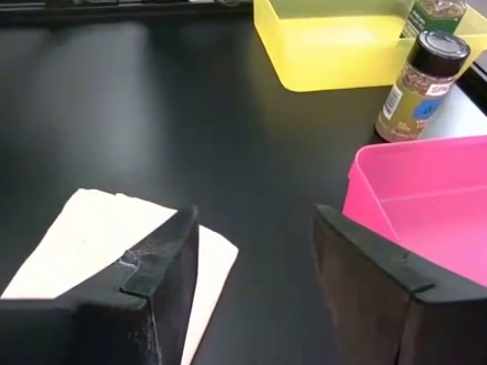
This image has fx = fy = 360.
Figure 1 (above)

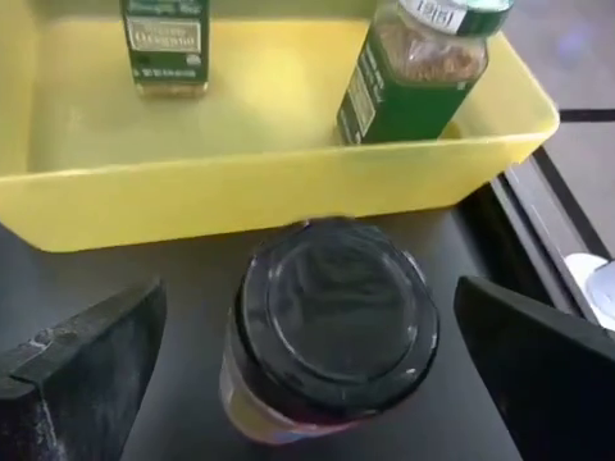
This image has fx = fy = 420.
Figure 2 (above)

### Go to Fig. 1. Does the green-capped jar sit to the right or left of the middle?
Right.

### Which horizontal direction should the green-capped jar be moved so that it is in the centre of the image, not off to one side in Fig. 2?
Left.

